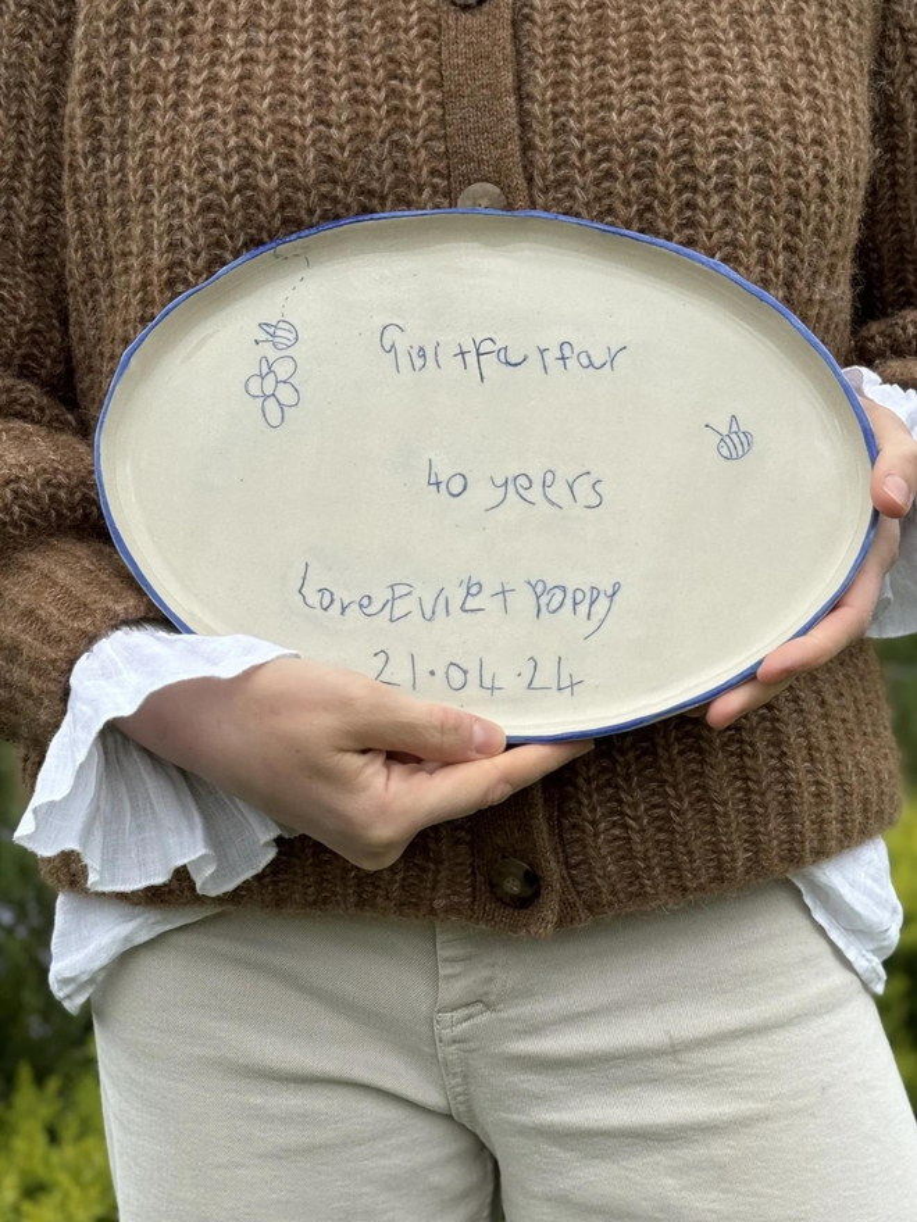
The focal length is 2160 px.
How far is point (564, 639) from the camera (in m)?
0.841
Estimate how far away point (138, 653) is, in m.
0.826
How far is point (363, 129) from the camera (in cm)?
84.9
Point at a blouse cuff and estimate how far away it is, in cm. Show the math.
Location: (141, 783)
Edges: (143, 628), (146, 883)
Span in the image = √((146 − 143)² + (883 − 628)²) = 255 px
True span ≈ 10.0 cm
Depth = focal length × true span / span in the image = 2160 × 10.0 / 255 = 84.7 cm
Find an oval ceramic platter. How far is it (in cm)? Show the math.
Location: (491, 465)
Edges: (102, 427), (869, 504)
Span in the image = √((869 − 102)² + (504 − 427)²) = 771 px
True span ≈ 30.1 cm
Depth = focal length × true span / span in the image = 2160 × 30.1 / 771 = 84.3 cm
